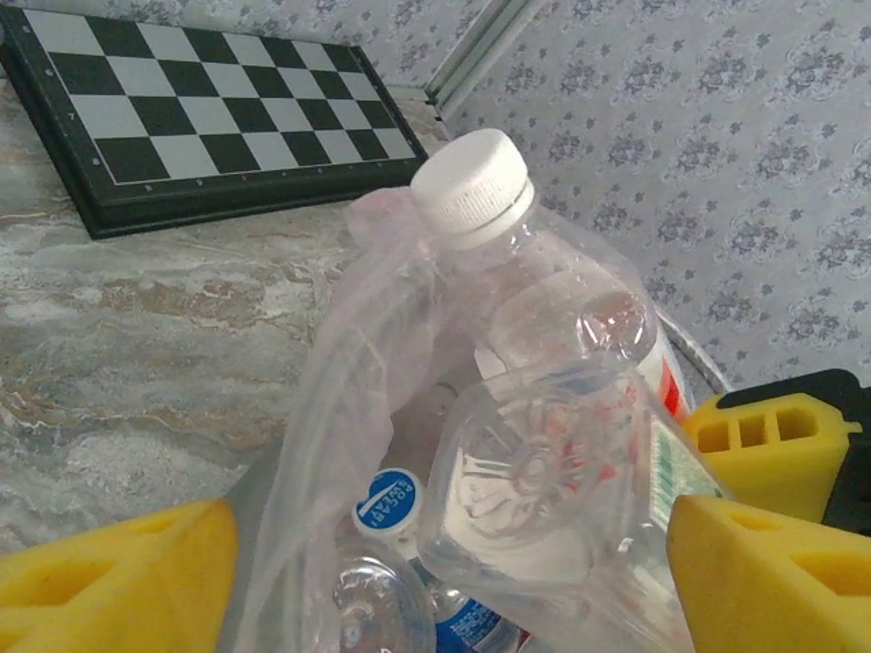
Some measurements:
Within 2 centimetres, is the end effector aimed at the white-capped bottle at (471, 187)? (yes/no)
No
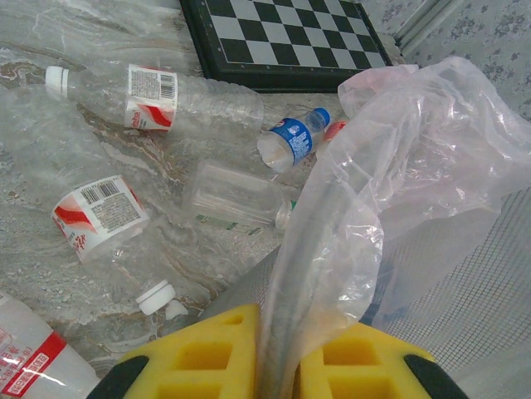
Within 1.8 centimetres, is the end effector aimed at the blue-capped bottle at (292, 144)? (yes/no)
No
